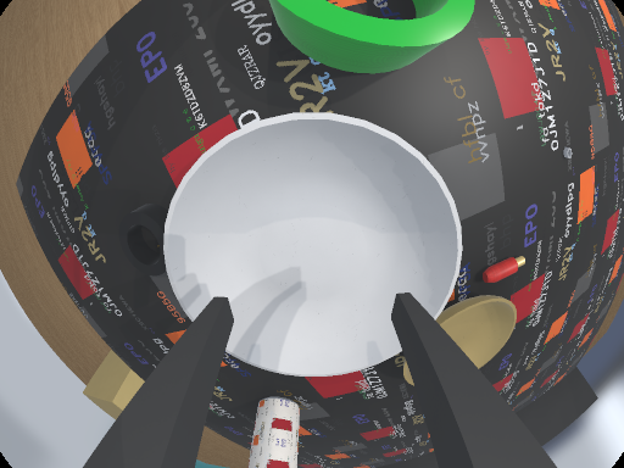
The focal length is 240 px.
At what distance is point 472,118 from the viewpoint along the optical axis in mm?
119

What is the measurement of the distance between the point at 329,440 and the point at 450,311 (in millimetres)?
365

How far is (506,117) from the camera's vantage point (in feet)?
0.38

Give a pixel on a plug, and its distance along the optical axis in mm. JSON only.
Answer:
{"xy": [502, 269], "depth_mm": 151}

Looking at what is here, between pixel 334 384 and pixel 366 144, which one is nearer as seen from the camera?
pixel 366 144

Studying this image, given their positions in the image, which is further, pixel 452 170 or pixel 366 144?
pixel 452 170

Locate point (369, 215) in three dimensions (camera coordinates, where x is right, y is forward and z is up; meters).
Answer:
(0.036, 0.143, 0.012)

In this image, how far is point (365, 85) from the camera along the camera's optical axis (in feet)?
0.38

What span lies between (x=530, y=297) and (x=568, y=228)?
91 millimetres

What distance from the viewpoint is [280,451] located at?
0.560 feet

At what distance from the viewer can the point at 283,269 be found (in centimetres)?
16.0

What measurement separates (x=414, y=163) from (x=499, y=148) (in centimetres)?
9.5

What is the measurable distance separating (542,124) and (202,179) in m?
0.25

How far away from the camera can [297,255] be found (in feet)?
0.51

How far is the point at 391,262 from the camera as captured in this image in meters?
0.15

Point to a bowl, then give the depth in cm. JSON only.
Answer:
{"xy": [312, 240], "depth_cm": 15.1}

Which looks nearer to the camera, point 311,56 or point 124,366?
point 311,56

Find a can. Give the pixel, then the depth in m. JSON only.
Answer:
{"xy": [276, 434], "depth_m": 0.189}

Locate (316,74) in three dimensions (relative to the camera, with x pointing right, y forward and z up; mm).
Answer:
(2, 114, 91)

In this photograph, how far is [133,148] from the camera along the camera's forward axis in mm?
128
